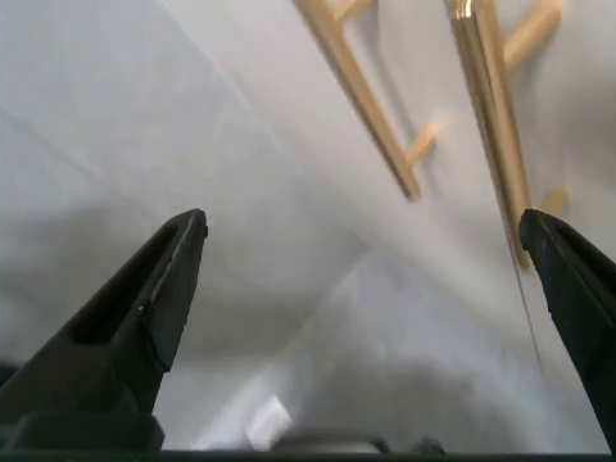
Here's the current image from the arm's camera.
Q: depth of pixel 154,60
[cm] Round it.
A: 51 cm
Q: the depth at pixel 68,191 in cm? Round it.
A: 54 cm
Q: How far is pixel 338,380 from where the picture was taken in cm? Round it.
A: 83 cm
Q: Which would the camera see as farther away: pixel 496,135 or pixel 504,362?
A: Pixel 504,362
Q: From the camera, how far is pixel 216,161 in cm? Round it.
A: 62 cm
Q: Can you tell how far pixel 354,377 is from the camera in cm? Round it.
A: 81 cm
